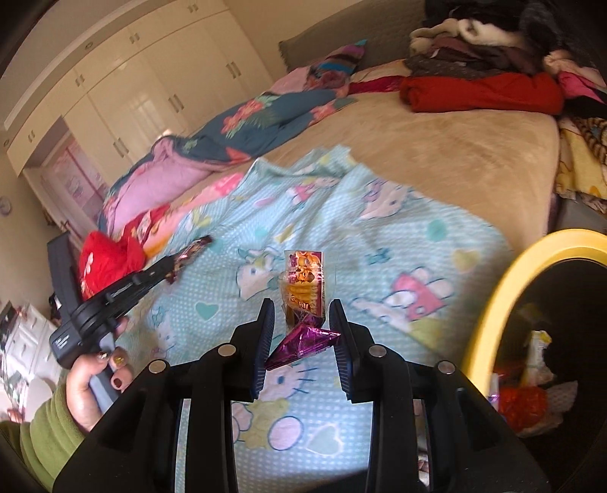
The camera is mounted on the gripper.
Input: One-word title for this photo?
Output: Tidying
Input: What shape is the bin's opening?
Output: Round
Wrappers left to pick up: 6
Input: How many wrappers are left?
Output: There are 6 wrappers left to pick up.
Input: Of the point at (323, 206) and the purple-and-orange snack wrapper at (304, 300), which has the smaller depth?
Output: Pretty sure it's the purple-and-orange snack wrapper at (304, 300).
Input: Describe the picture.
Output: A black gripper holds a shiny wrapper in a messy bedroom, with a bed covered in blankets and clothes and a bin to the right.
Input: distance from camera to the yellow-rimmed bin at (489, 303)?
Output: Close to 11.9 centimetres.
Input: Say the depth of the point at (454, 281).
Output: Looks like 17.3 centimetres.
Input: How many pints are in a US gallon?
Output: There are 8 pints in a US gallon.
